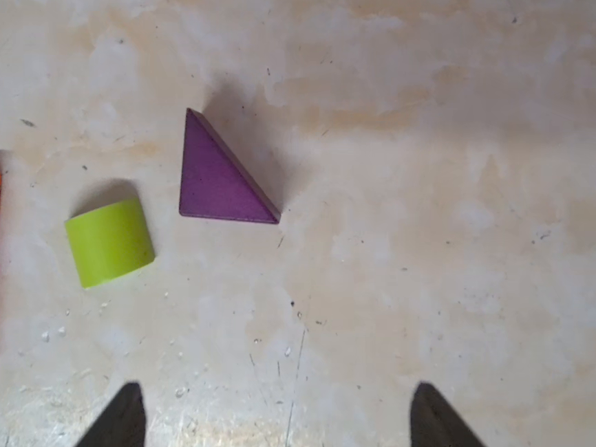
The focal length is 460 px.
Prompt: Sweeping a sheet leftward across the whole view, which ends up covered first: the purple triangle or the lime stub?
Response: the purple triangle

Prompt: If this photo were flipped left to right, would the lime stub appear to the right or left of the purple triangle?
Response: right

